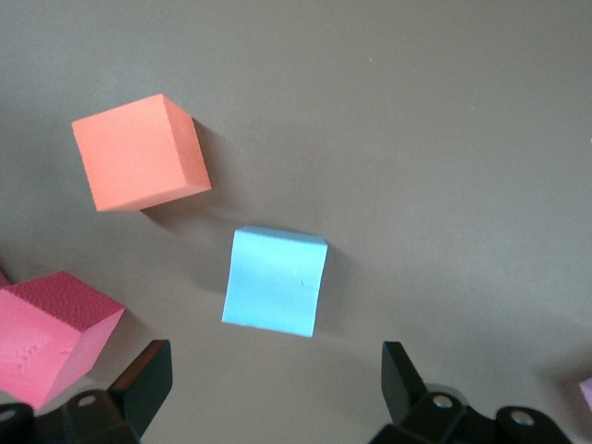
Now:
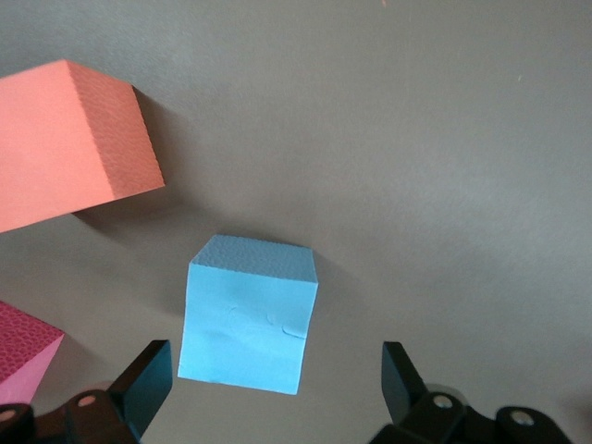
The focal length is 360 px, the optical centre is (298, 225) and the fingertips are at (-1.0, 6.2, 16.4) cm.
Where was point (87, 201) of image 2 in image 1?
[167, 186]
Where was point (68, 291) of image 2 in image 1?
[132, 273]
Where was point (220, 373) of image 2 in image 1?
[254, 317]
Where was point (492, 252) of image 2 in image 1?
[465, 240]
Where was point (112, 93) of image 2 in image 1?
[182, 119]
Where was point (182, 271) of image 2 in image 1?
[222, 256]
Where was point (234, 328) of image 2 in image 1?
[266, 281]
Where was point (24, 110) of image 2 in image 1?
[132, 126]
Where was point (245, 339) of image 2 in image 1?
[274, 290]
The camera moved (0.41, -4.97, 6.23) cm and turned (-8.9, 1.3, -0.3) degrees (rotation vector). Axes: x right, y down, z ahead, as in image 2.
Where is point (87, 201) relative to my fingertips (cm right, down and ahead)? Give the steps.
In image 1: (167, 186)
Lens distortion: small
With the camera's turn undone = (167, 186) rotated by (8.9, -1.3, 0.3) degrees = (154, 127)
Parallax in y = 127 - 201 = -74 px
Pixels from centre = 127 - 225 = -98 px
Depth = (focal length × move down - pixels from centre × move ahead) / parallax = (360 × (-4.97) - (-98) × 6.23) / (-74) = (-1789.2 - (-610.54)) / (-74) = -1178.66 / (-74) = 15.9 cm
Right of the camera = (x - centre x) × depth / focal length = (87 - 298) × 15.9 / 360 = -9.3 cm
Down from the camera = (y - centre y) × depth / focal length = (201 - 225) × 15.9 / 360 = -1.1 cm
From the fingertips = (right, down, depth) - fingertips = (-9.3, -1.1, 15.9) - (-1.0, 6.2, 16.4) = (-8.3, -7.3, -0.5) cm
Between the fingers? no
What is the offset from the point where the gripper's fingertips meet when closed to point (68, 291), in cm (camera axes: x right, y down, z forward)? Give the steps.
In image 1: (132, 273)
Lens distortion: small
With the camera's turn undone = (132, 273) rotated by (8.9, -1.3, 0.3) degrees = (123, 216)
Parallax in y = 216 - 291 = -75 px
Pixels from centre = 216 - 225 = -9 px
Depth = (focal length × move down - pixels from centre × move ahead) / parallax = (360 × (-4.97) - (-9) × 6.23) / (-75) = (-1789.2 - (-56.07)) / (-75) = -1733.13 / (-75) = 23.1 cm
Right of the camera ≈ -14.9 cm
Down from the camera ≈ 4.3 cm
From the fingertips = (right, down, depth) - fingertips = (-14.9, 4.3, 23.1) - (-1.0, 6.2, 16.4) = (-13.9, -1.9, 6.7) cm
Between the fingers? no
